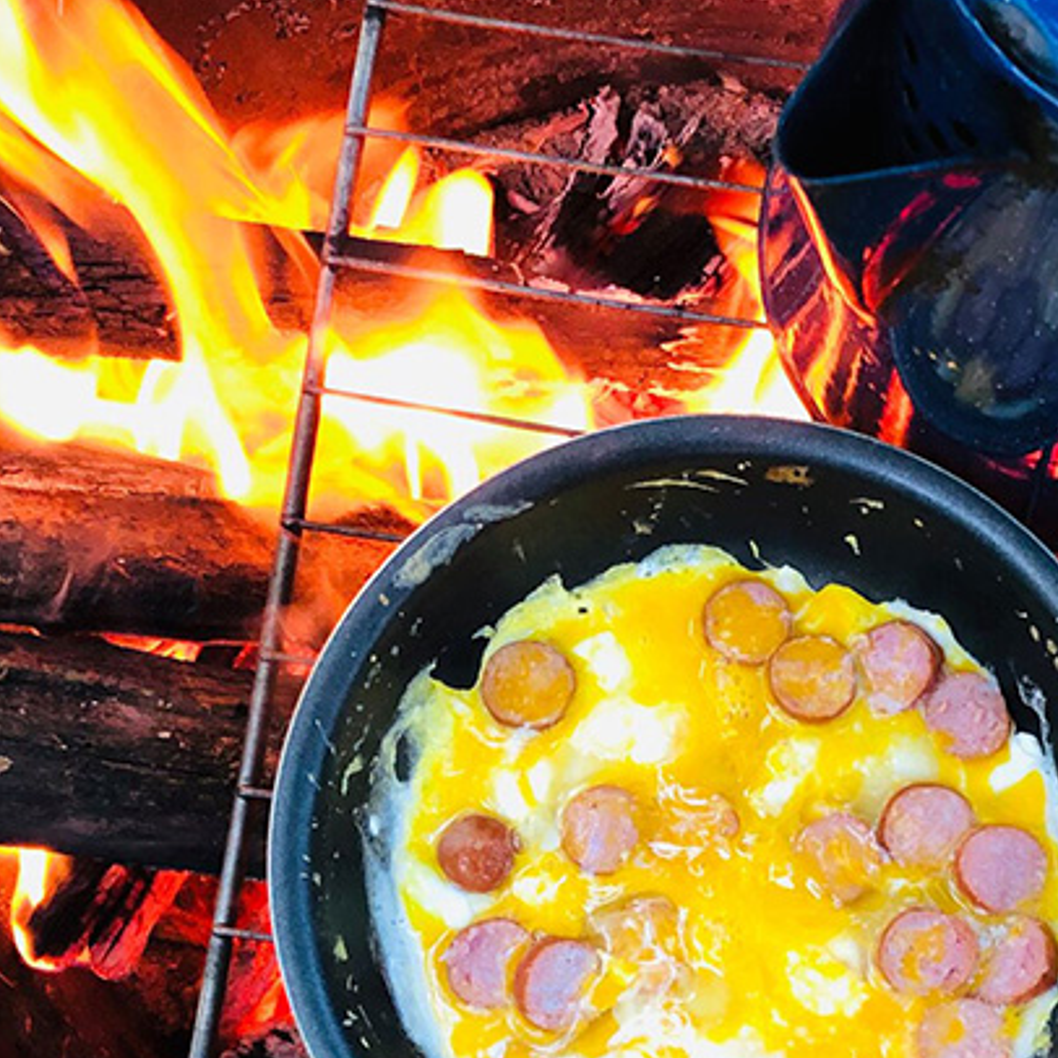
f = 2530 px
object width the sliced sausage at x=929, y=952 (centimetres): 2.3
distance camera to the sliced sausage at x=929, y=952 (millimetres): 591
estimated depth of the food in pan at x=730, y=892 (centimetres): 60.3
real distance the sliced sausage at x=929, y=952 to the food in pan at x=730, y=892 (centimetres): 4.9
